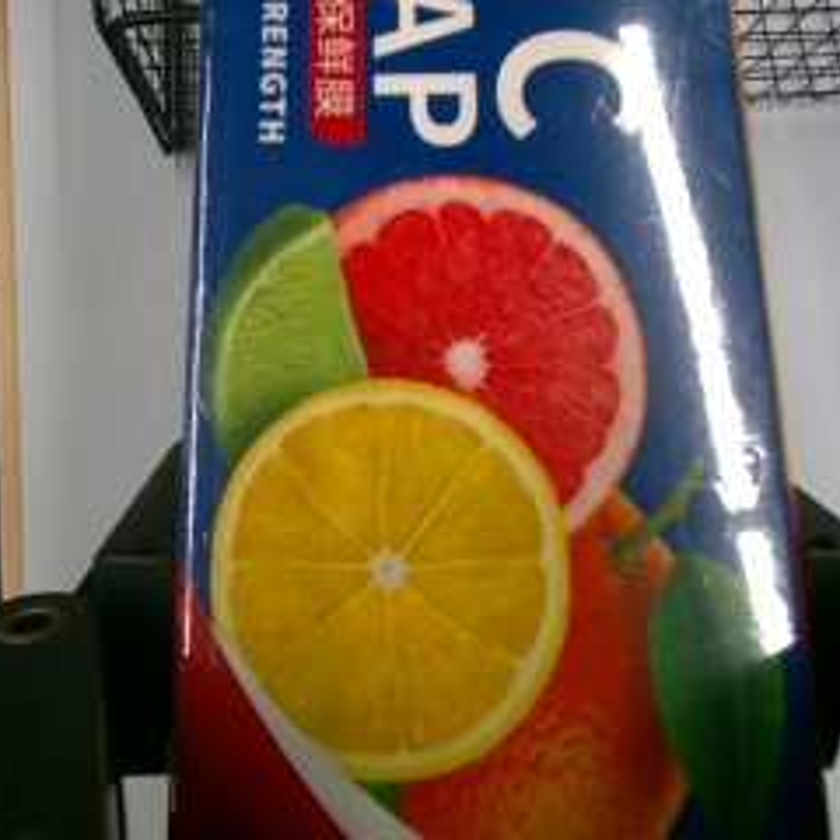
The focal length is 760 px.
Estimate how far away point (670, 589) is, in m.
0.070
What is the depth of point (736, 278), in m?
0.076
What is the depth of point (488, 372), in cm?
7.5
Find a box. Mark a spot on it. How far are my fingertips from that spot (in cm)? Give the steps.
Where the fingertips would meet: at (440, 464), depth ≈ 11.2 cm
Box: at (491, 631), depth ≈ 7.0 cm
Ahead = object depth - fingertip depth = 7.0 - 11.2 = -4.2 cm
Right of the fingertips ≈ 0.1 cm
Down from the fingertips ≈ 1.3 cm
Total distance = √(ahead² + right² + down²) = √((-4.2)² + 0.1² + 1.3²) = 4.4 cm
